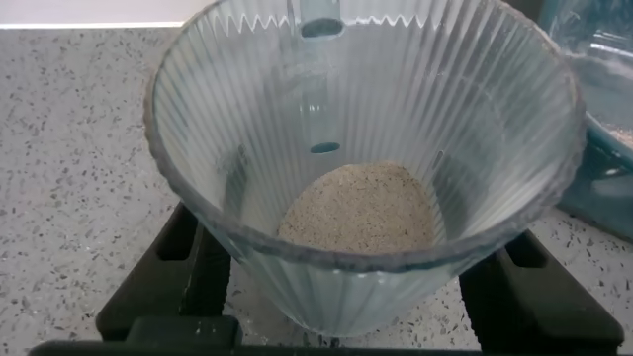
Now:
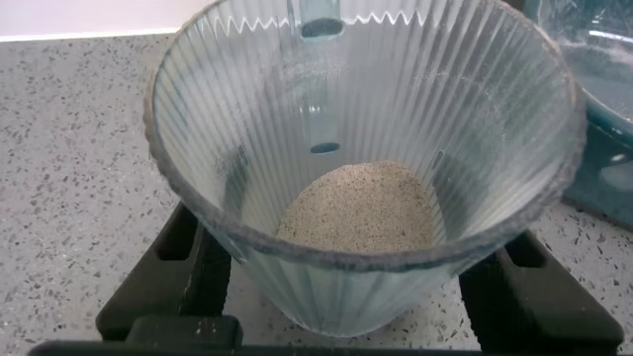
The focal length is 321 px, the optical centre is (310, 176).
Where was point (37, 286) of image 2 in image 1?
[63, 277]
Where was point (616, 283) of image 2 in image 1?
[602, 284]
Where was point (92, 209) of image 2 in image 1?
[112, 203]
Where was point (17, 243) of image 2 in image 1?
[40, 235]
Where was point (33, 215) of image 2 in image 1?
[54, 208]
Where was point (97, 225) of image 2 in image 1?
[118, 220]
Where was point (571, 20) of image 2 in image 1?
[574, 31]
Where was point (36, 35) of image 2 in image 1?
[45, 23]
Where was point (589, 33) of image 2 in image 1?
[590, 45]
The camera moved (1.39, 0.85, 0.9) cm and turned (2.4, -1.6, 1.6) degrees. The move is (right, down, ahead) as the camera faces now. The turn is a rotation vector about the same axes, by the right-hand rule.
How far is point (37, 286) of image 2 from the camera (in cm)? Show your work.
Same point in image 1: (63, 277)
Lens distortion: small
With the camera's turn undone = (63, 277) rotated by (-2.4, 1.6, -1.6) degrees = (77, 296)
Shift in x = 77 - 37 = 40 px
Pixels from centre = 77 - 310 = -233 px
Depth = (focal length × move right - pixels from centre × move ahead) / shift = (321 × 1.39 - (-233) × 0.9) / 40 = (446.19 - (-209.7)) / 40 = 655.89 / 40 = 16.4 cm
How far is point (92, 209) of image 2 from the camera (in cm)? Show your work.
Same point in image 1: (112, 203)
Lens distortion: small
With the camera's turn undone = (112, 203) rotated by (-2.4, 1.6, -1.6) degrees = (124, 221)
Shift in x = 124 - 92 = 32 px
Pixels from centre = 124 - 310 = -186 px
Depth = (focal length × move right - pixels from centre × move ahead) / shift = (321 × 1.39 - (-186) × 0.9) / 32 = (446.19 - (-167.4)) / 32 = 613.59 / 32 = 19.2 cm
